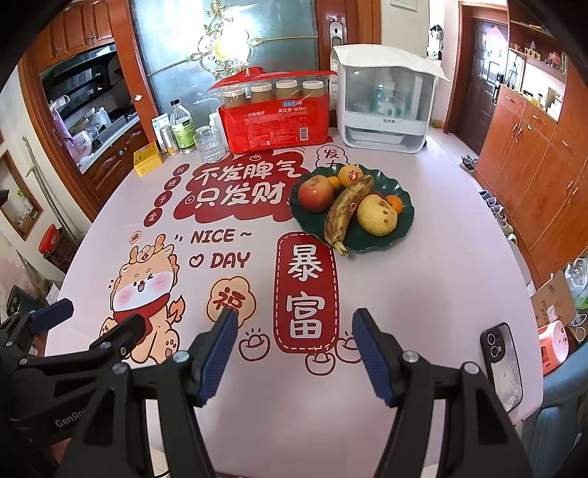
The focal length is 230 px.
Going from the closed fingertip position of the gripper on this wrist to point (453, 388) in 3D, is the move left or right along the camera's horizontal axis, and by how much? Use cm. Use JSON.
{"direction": "right", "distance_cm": 6.4}

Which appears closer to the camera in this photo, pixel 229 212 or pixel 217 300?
pixel 217 300

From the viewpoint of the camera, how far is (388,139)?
535 millimetres

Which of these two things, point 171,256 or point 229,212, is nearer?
point 171,256

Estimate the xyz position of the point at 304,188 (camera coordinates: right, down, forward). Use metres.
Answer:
(0.017, -0.115, 0.393)

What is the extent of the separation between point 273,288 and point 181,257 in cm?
19.6

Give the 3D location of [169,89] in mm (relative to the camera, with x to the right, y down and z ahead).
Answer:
(-445, -581, 550)

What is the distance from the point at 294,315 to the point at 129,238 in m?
0.438

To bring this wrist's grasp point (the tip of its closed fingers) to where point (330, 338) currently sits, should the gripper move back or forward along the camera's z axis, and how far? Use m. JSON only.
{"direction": "forward", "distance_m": 0.159}

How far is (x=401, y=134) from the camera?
1.636 ft

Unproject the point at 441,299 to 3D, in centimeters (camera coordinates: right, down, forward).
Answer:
(23.6, 7.5, 30.0)

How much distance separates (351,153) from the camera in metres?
0.551

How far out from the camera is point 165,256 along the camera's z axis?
0.393 metres

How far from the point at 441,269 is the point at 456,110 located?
3.101 metres

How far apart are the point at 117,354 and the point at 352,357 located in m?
0.266

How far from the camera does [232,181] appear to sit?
514 mm

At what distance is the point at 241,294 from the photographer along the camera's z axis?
337mm

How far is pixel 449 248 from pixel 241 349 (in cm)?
39.9

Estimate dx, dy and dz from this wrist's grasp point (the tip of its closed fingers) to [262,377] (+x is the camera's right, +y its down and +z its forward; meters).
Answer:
(-0.044, 0.127, 0.133)

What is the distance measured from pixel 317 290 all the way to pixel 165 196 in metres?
0.467

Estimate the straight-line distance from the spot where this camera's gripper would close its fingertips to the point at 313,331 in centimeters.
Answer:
18.3

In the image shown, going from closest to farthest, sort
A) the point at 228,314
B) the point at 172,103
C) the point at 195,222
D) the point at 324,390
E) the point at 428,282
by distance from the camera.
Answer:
the point at 228,314 → the point at 324,390 → the point at 428,282 → the point at 195,222 → the point at 172,103

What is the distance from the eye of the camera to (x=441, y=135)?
2.137m

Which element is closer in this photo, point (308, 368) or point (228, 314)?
point (228, 314)

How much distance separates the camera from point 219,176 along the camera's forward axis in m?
0.536

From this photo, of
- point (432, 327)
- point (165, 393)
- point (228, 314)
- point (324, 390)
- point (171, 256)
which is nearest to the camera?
point (165, 393)

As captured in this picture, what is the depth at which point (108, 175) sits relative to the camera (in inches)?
44.20
